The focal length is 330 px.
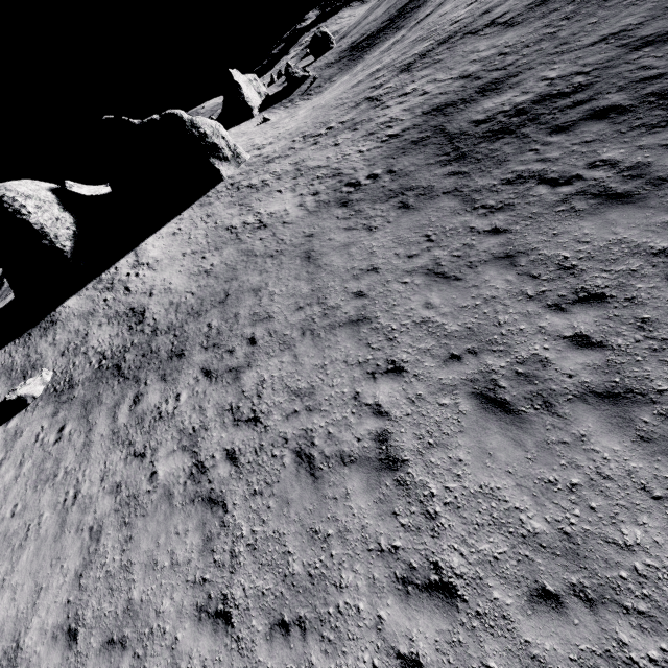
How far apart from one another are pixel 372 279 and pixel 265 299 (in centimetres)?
457

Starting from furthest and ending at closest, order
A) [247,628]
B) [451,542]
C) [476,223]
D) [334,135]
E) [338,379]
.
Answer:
[334,135] > [476,223] > [338,379] > [247,628] > [451,542]

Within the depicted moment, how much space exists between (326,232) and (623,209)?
954cm

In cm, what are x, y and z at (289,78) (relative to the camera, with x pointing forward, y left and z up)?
(6272, 833, 4792)

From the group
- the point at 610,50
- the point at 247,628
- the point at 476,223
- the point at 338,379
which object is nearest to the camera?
the point at 247,628

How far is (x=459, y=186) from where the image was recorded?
1116 centimetres

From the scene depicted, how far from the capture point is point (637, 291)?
6.12 meters

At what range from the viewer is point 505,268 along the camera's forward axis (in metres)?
8.03

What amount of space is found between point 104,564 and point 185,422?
3.78 meters

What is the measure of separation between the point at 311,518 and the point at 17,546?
32.8ft

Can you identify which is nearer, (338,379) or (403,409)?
(403,409)

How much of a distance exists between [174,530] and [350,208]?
12705 mm

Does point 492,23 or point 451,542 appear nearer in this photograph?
point 451,542

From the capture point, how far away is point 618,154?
8.41 meters

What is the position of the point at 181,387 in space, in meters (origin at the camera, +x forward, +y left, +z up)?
(11.76, 5.38, -1.89)

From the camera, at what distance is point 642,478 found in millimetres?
4539

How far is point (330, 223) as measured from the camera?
14266 mm

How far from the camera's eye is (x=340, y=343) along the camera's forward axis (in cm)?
934

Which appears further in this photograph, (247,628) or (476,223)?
(476,223)

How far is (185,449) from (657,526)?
393 inches

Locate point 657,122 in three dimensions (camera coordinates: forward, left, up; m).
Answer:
(8.37, -8.09, 5.29)

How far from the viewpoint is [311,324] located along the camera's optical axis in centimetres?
1059

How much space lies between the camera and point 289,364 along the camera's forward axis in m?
9.87
